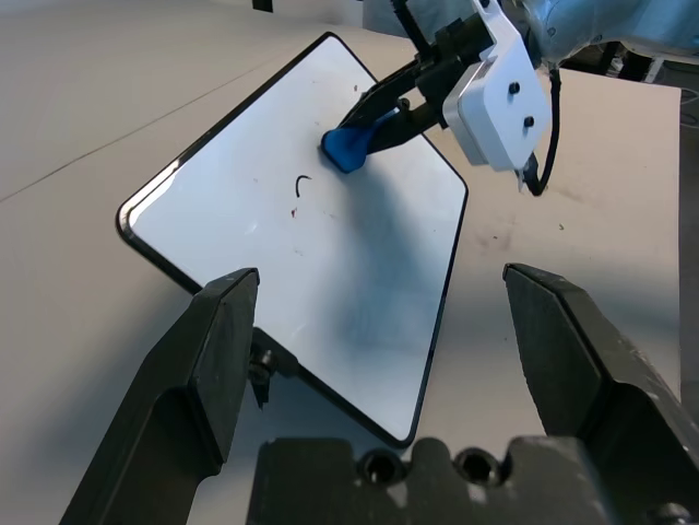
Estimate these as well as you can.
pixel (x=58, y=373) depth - 24.3 cm
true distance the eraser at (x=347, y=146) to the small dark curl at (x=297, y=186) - 5.8 cm
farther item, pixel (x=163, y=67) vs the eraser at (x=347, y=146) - Pixel (x=163, y=67)
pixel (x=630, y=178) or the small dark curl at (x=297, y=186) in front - The small dark curl at (x=297, y=186)
